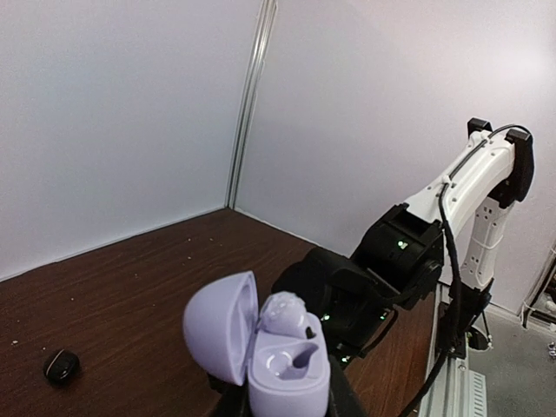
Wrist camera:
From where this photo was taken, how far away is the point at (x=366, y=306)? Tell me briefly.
The point at (x=366, y=306) is at a depth of 25.3 cm.
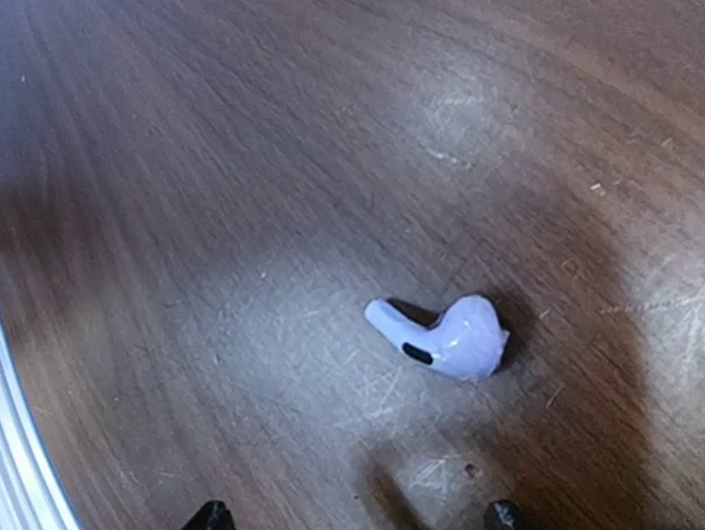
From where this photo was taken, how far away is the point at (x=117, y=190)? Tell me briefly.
The point at (x=117, y=190) is at a depth of 17.6 cm.
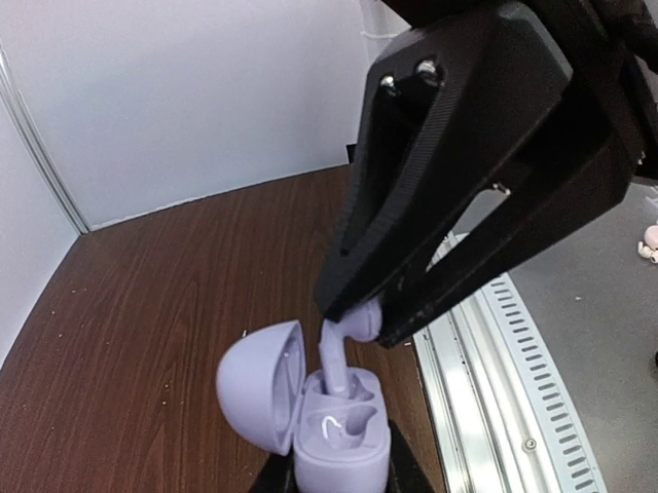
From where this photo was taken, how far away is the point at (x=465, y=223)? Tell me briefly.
The point at (x=465, y=223) is at a depth of 44.5 cm.
